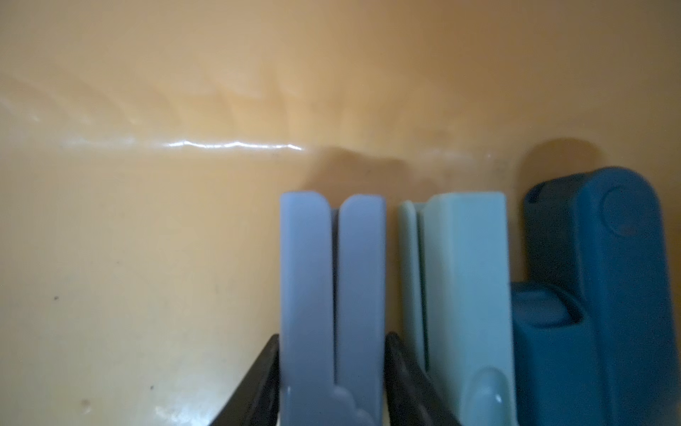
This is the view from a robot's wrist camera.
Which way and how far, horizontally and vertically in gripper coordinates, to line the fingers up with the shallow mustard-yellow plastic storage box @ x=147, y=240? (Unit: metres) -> left 0.077; up 0.035
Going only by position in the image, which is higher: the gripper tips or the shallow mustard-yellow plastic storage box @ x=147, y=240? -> the shallow mustard-yellow plastic storage box @ x=147, y=240
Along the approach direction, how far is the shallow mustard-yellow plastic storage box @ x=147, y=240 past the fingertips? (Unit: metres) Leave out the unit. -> 0.018
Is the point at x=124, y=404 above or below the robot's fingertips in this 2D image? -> below
